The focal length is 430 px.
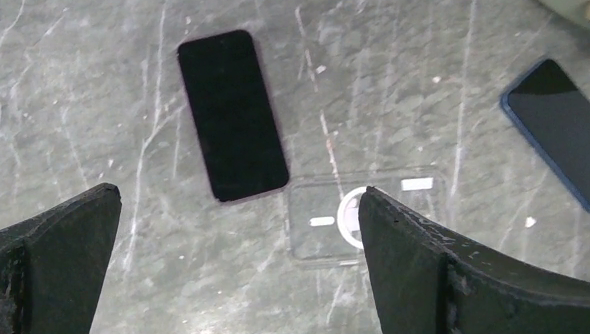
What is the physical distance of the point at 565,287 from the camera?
7.0cm

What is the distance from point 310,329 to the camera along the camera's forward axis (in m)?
0.39

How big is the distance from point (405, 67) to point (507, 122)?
113 millimetres

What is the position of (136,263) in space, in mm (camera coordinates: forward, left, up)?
(363, 136, -83)

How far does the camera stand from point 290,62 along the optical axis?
0.39m

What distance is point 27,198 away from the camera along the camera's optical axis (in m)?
0.35

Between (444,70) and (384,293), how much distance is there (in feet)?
1.13

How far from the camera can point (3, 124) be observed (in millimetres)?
346

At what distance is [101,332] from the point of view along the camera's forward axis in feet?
1.17

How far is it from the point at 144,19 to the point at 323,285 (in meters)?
0.29

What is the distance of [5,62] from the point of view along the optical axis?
348mm

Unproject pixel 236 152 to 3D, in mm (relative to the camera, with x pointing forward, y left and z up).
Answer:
(375, 52, 13)

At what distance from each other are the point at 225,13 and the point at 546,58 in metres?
0.31

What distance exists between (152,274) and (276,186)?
0.427 ft

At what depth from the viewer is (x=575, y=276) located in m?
0.44

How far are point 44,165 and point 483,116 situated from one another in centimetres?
40.3

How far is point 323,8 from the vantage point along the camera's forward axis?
40.2 cm

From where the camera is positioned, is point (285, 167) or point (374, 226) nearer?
point (374, 226)

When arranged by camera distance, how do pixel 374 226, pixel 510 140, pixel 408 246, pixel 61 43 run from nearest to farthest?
pixel 408 246
pixel 374 226
pixel 61 43
pixel 510 140

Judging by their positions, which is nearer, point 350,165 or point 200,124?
point 200,124

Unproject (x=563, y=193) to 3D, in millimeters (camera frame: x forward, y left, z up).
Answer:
(438, -256, -25)

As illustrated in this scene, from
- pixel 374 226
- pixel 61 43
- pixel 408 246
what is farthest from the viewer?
pixel 61 43
